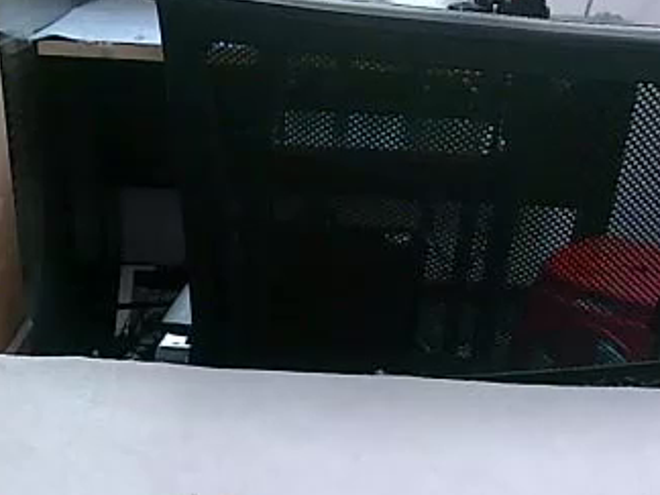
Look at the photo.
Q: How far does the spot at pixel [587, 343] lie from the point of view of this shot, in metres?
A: 0.856 m.
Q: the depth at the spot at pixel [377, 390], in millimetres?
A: 551 mm.
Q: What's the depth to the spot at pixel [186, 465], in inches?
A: 18.4 in.
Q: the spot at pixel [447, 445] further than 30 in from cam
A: No.
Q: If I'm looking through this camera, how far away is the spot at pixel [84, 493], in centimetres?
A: 44.0 cm.
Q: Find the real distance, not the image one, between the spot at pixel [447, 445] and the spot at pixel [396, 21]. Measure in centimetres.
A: 33.6 cm.
